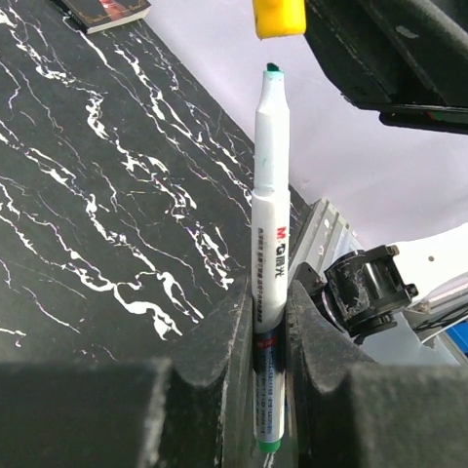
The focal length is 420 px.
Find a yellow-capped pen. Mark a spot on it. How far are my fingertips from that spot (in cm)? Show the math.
Where the fingertips would meet: pixel (269, 291), depth ~ 14.9 cm
Yellow-capped pen: pixel (278, 19), depth ~ 8.5 cm
Forward = object depth - fingertip depth = 8.5 - 14.9 = -6.4 cm
Right of the fingertips ~ 0.3 cm
Down from the fingertips ~ -6.3 cm
Straight-line distance = sqrt(forward**2 + right**2 + down**2) = sqrt((-6.4)**2 + 0.3**2 + (-6.3)**2) = 9.0 cm
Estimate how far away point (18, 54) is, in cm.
41.3
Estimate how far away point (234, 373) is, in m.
0.073
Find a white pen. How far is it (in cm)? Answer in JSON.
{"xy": [269, 194], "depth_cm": 10.3}
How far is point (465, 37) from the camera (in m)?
0.098
